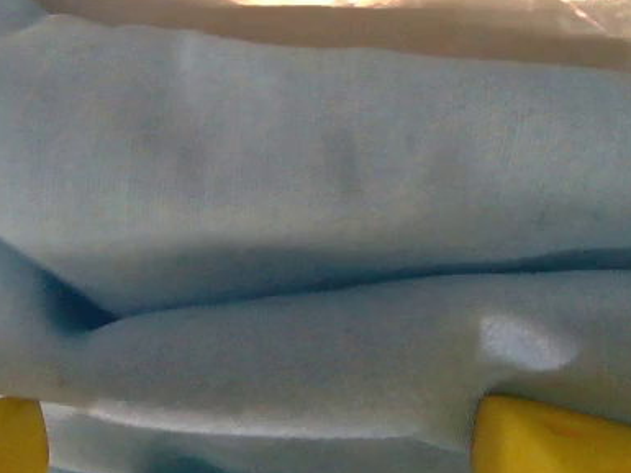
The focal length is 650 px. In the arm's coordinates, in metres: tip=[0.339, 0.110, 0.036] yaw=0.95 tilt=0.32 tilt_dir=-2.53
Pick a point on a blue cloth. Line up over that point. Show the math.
Blue cloth: pixel (272, 359)
Going straight down, the gripper lands at: (260, 428)
Gap right in the picture ≈ 0.002 m
Gap up in the picture ≈ 0.013 m
Picture right, in the arm's axes = (cos(yaw), sin(yaw)) = (cos(0.95), sin(0.95)) = (0.582, 0.813)
Picture up, in the arm's axes = (-sin(yaw), cos(yaw)) = (-0.813, 0.582)
Move = gap right · picture right + gap up · picture up = 0.002 · (0.582, 0.813) + 0.013 · (-0.813, 0.582) = (-0.009, 0.009) m
Target = tip + move = (0.339, 0.110) + (-0.009, 0.009) = (0.330, 0.119) m
Distance to move = √((-0.009)² + 0.009²) = 0.013 m
Lined up to begin with (within 0.02 m)? 0.013 < 0.02, so yes
